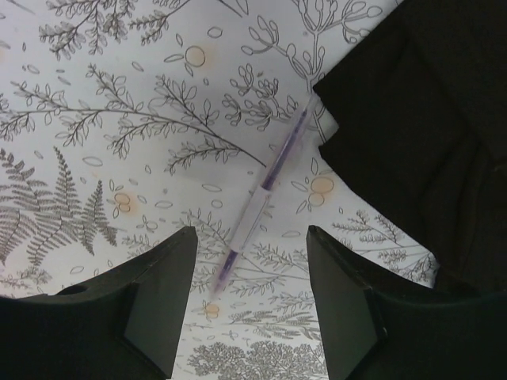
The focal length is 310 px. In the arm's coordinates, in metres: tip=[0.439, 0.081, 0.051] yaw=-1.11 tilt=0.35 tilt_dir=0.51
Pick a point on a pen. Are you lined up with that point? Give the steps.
Pen: pixel (252, 214)
Going straight down, the gripper lands at: (252, 195)
Gap right in the picture ≈ 0.000 m
Gap up in the picture ≈ -0.013 m
Picture right, in the arm's axes = (cos(yaw), sin(yaw)) = (cos(-1.11), sin(-1.11)) = (0.445, -0.896)
Picture up, in the arm's axes = (-sin(yaw), cos(yaw)) = (0.896, 0.445)
Move = gap right × picture right + gap up × picture up = 0.000 × (0.445, -0.896) + (-0.013) × (0.896, 0.445) = (-0.012, -0.006) m
Target = tip + move = (0.439, 0.081) + (-0.012, -0.006) = (0.427, 0.075) m
Distance to move = √((-0.012)² + (-0.006)²) = 0.013 m
Lined up (within 0.02 m)? 0.013 < 0.02, so yes
